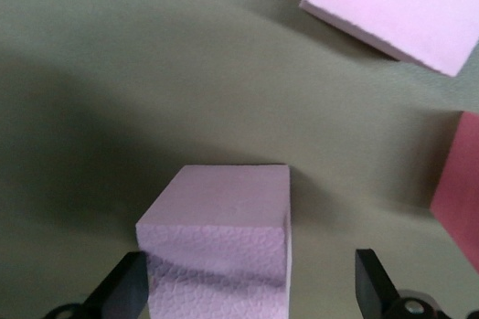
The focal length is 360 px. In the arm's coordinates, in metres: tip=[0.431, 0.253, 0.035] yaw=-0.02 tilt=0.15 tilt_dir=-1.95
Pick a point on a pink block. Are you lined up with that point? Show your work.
Pink block: at (223, 251)
Spot straight below the gripper: (252, 254)
Offset right in the picture ≈ -0.007 m
Offset up in the picture ≈ 0.020 m
Picture right, in the arm's axes = (cos(yaw), sin(yaw)) = (cos(-0.02), sin(-0.02)) = (1.000, -0.020)
Picture up, in the arm's axes = (-sin(yaw), cos(yaw)) = (0.020, 1.000)
Move = offset right × picture right + offset up × picture up = -0.007 × (1.000, -0.020) + 0.020 × (0.020, 1.000) = (-0.007, 0.020) m
Goal = tip + move = (0.431, 0.253) + (-0.007, 0.020) = (0.424, 0.273) m
Distance to move = √((-0.007)² + 0.020²) = 0.021 m
Lined up (within 0.02 m)? 0.021 ≥ 0.02, so no
